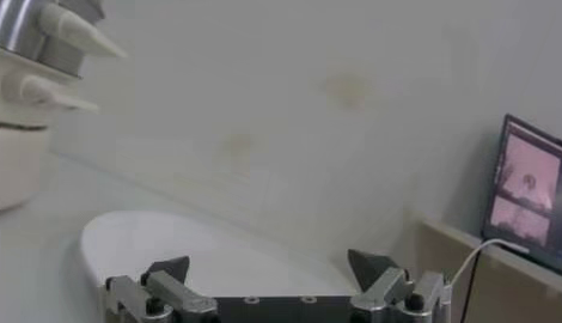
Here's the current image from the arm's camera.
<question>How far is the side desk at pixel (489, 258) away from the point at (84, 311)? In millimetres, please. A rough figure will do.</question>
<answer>560 millimeters</answer>
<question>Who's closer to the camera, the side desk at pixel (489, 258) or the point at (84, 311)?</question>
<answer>The point at (84, 311)</answer>
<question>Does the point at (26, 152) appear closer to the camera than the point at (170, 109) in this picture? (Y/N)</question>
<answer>Y</answer>
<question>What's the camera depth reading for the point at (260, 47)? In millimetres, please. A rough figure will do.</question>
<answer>717 millimeters</answer>
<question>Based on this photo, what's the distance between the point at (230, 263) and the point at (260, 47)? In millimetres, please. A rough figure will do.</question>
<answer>407 millimeters</answer>
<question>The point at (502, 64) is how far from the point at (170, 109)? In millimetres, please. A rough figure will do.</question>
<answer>660 millimeters</answer>
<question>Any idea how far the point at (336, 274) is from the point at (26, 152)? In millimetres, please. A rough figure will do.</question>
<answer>539 millimeters</answer>
